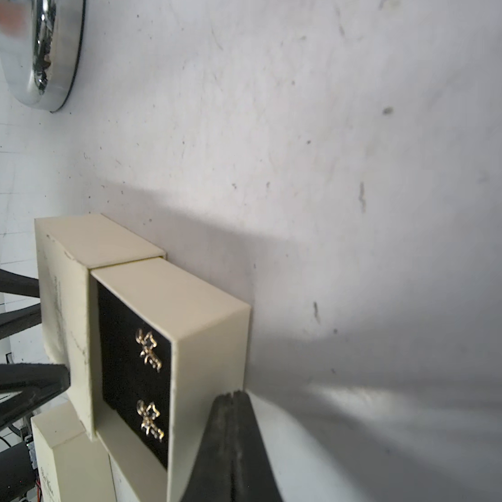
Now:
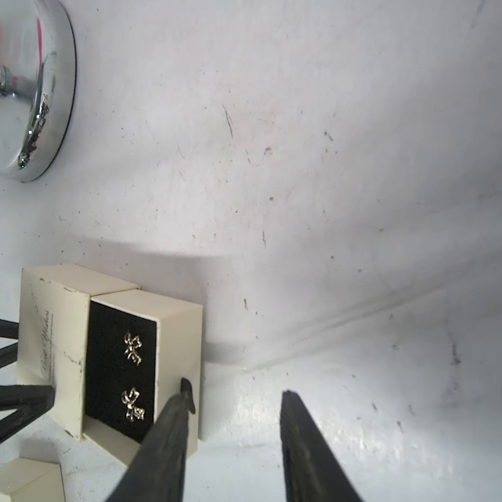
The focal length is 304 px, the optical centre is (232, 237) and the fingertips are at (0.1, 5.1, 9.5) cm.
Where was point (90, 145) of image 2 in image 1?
[106, 51]
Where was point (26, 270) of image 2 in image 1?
[38, 222]
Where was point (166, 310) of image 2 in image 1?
[187, 323]
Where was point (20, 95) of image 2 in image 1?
out of view
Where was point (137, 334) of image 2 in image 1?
[150, 331]
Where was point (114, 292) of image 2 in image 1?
[125, 264]
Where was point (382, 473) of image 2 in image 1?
out of view
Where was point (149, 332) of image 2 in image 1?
[163, 341]
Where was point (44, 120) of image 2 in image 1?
[52, 22]
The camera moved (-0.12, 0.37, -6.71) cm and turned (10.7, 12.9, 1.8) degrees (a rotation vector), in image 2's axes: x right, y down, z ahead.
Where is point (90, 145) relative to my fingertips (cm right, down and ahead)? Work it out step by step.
Same point in image 1: (106, 51)
Lens distortion: small
With the camera's turn undone = (106, 51) rotated by (-10.7, -12.9, -1.8) degrees = (28, 109)
Parallax in x = 28 - 90 = -62 px
Pixels from centre = 28 - 232 = -204 px
Depth = (focal length * move right - pixels from centre * move ahead) / parallax = (304 * (-0.12) - (-204) * (-6.71)) / (-62) = (-36.48 - 1368.84) / (-62) = -1405.32 / (-62) = 22.7 cm
Right of the camera ~ -10.6 cm
Down from the camera ~ -6.4 cm
From the fingertips = (right, down, depth) - fingertips = (-10.6, -6.4, 22.7) - (0.1, 5.1, 9.5) = (-10.7, -11.5, 13.2) cm
Between the fingers? no
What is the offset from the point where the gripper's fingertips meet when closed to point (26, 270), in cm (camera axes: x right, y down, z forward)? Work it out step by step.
Same point in image 1: (38, 222)
Lens distortion: small
With the camera's turn undone = (38, 222) rotated by (-10.7, -12.9, -1.8) degrees = (-80, 291)
Parallax in x = -80 - 26 = -106 px
Pixels from centre = -80 - 232 = -312 px
Depth = (focal length * move right - pixels from centre * move ahead) / parallax = (304 * (-0.12) - (-312) * (-6.71)) / (-106) = (-36.48 - 2093.52) / (-106) = -2130 / (-106) = 20.1 cm
Right of the camera = (x - centre x) * depth / focal length = (26 - 232) * 20.1 / 304 = -13.6 cm
Down from the camera = (y - centre y) * depth / focal length = (270 - 237) * 20.1 / 304 = 2.2 cm
From the fingertips = (right, down, depth) - fingertips = (-13.6, 2.2, 20.1) - (0.1, 5.1, 9.5) = (-13.7, -2.9, 10.6) cm
Between the fingers? no
